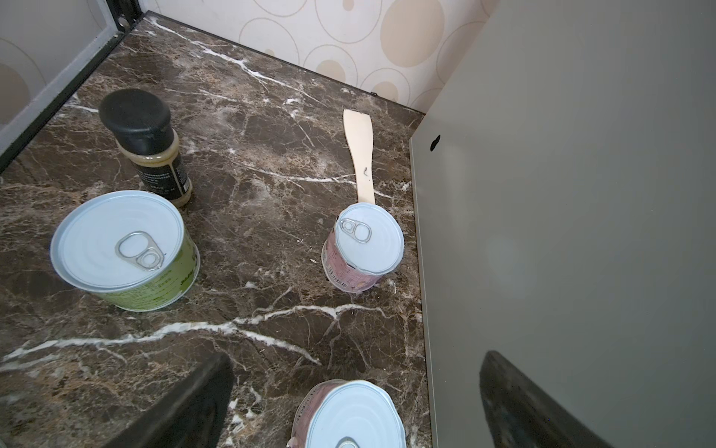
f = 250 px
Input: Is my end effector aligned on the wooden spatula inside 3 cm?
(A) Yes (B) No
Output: A
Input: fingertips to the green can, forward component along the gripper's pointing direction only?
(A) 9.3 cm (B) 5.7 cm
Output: A
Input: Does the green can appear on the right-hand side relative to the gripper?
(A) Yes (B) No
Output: B
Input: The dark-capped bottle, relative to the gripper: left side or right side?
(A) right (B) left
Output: B
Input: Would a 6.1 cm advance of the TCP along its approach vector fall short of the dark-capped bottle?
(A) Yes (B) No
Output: A
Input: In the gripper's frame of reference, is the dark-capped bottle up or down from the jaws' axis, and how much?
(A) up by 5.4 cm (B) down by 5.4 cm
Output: A
